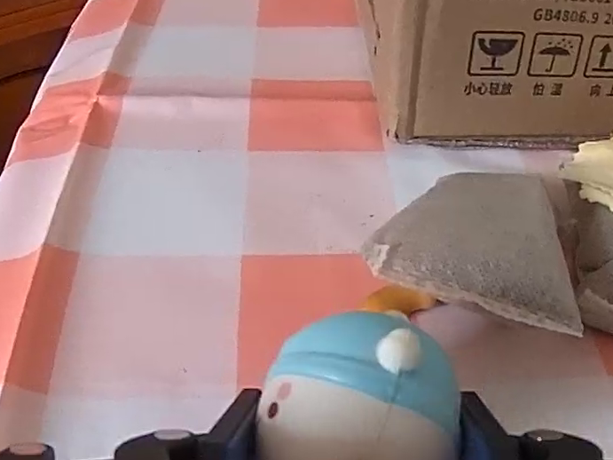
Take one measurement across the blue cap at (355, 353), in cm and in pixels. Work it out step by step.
Actual size ≈ 3.3 cm
Endpoints: (294, 334), (457, 387)
Size in pixels = √((457 - 294)² + (387 - 334)²) = 171 px
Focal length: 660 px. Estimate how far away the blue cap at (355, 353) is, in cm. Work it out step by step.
Distance = focal length · actual size / size in pixels = 660 · 3.3 / 171 = 12.7 cm
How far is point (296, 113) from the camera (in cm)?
27.2
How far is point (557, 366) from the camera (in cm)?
18.9
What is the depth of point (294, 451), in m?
0.115
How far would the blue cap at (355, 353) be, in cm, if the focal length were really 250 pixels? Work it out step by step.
Distance = focal length · actual size / size in pixels = 250 · 3.3 / 171 = 4.8 cm
